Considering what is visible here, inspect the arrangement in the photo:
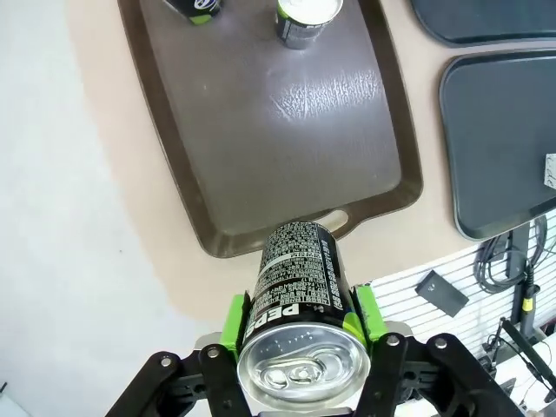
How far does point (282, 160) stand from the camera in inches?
14.56

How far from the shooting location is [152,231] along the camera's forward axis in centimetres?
40.4

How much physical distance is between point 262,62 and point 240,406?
338 millimetres

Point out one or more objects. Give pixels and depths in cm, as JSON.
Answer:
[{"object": "Pepsi can", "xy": [294, 261], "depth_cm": 14.9}]

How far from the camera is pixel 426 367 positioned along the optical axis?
0.290 ft

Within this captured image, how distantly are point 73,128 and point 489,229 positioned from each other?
2.021 feet

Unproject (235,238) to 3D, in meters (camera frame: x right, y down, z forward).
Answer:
(-0.054, 0.033, 0.401)

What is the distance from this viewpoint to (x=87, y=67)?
32.2 cm

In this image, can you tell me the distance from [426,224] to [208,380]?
0.39 meters

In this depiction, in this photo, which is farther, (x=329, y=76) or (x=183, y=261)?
(x=183, y=261)

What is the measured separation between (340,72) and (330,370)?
32.0cm

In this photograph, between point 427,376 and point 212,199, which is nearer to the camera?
point 427,376

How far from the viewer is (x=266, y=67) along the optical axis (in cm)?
33.1

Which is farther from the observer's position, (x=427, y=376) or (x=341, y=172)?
(x=341, y=172)

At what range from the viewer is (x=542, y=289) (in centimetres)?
65.2

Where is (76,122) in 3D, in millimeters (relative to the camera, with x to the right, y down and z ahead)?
(-266, -121, 348)

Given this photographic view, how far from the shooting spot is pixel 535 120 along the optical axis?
34.6 centimetres

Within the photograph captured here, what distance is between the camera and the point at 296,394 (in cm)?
10.9
